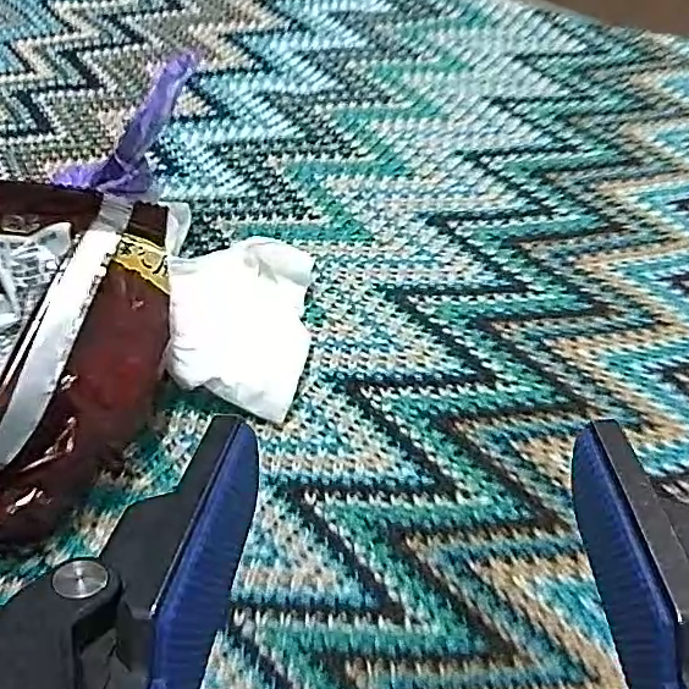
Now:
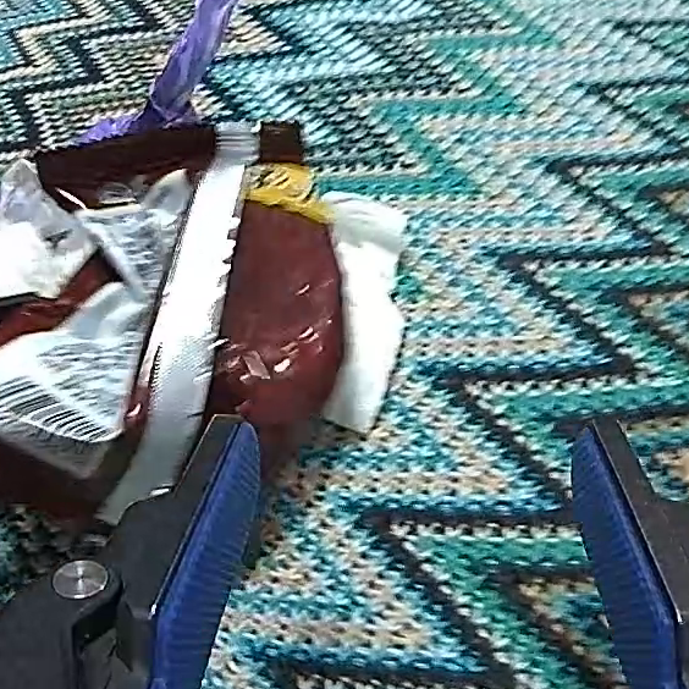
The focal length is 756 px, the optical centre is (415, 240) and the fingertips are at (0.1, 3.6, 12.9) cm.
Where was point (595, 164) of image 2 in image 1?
[468, 218]
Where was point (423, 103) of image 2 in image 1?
[328, 165]
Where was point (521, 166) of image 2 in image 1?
[407, 220]
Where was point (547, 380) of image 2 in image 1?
[424, 386]
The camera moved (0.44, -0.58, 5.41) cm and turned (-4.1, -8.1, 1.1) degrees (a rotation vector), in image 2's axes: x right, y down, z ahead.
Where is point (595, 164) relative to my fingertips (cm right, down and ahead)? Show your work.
In image 1: (468, 218)
Lens distortion: too large to triangulate
Depth by eye ≈ 24.0 cm
Right of the camera ≈ 5.9 cm
Down from the camera ≈ -2.5 cm
From the fingertips = (right, down, depth) - fingertips = (5.9, -2.5, 24.0) - (0.1, 3.6, 12.9) = (5.8, -6.1, 11.1) cm
If I closed now, would that point be between the fingertips? no
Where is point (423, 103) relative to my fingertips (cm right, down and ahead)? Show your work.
In image 1: (328, 165)
Lens distortion: too large to triangulate
Depth by eye ≈ 26.8 cm
Right of the camera = (x - centre x) · depth / focal length = (423 - 415) · 26.8 / 756 = 0.3 cm
Down from the camera = (y - centre y) · depth / focal length = (103 - 240) · 26.8 / 756 = -4.9 cm
From the fingertips = (right, down, depth) - fingertips = (0.3, -4.9, 26.8) - (0.1, 3.6, 12.9) = (0.2, -8.5, 13.9) cm
If I closed now, would that point be between the fingertips? no
